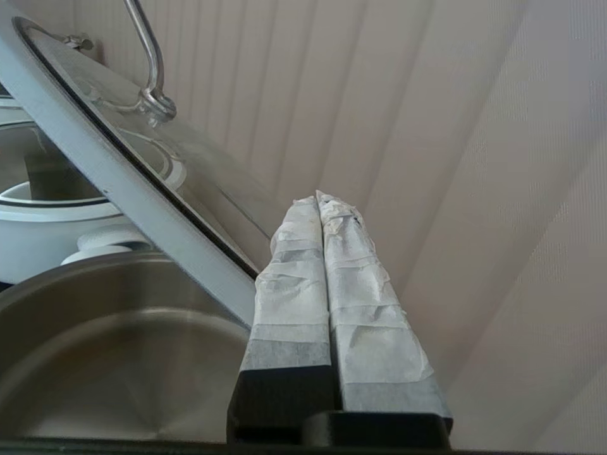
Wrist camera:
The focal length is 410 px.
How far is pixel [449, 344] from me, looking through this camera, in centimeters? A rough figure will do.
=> Depth: 36cm.
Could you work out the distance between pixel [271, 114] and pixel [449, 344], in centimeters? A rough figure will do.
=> 35cm
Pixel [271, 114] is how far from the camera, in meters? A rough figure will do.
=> 0.53m, roughly.
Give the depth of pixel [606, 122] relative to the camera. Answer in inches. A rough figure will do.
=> Maybe 10in.
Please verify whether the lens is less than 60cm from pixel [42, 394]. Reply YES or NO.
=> YES
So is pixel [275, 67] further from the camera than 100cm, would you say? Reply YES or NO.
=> NO
